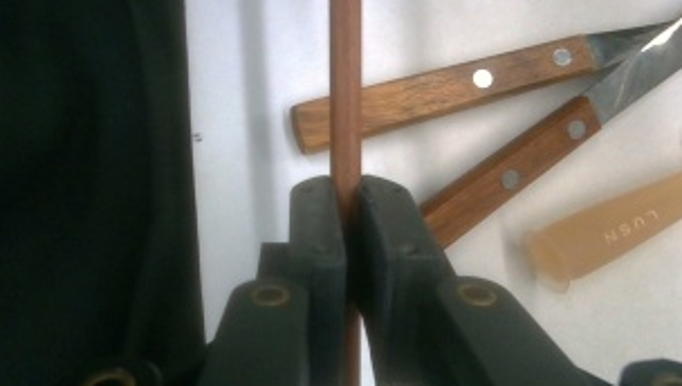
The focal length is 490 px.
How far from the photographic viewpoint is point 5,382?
6.68 inches

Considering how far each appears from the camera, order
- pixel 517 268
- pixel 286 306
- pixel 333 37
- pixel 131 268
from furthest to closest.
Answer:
1. pixel 131 268
2. pixel 517 268
3. pixel 333 37
4. pixel 286 306

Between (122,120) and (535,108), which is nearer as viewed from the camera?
(535,108)

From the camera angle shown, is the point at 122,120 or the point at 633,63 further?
the point at 122,120

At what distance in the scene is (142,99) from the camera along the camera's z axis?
0.656 ft

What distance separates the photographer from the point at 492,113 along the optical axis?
0.553 feet

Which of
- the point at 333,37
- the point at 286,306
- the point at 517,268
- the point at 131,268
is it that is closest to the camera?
the point at 286,306

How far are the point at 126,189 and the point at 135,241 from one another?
21mm

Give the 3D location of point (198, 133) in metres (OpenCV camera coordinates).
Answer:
(-0.047, -0.020, 0.157)

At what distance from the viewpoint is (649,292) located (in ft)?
0.555

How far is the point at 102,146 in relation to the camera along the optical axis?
18.9cm

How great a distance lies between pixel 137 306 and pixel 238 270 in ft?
0.203

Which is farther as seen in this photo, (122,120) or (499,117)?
(122,120)

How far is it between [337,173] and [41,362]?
0.508ft

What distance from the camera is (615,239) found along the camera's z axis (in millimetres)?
151

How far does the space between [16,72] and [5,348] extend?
103 millimetres

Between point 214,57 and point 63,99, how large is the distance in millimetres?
69

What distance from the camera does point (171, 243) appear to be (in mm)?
187

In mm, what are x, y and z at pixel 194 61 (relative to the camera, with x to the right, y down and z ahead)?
(-49, -44, 159)

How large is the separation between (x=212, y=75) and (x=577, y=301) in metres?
0.142

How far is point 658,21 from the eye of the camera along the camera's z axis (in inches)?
7.09

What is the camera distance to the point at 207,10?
0.161 metres

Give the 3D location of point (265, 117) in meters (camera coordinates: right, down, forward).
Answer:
(-0.025, -0.025, 0.160)
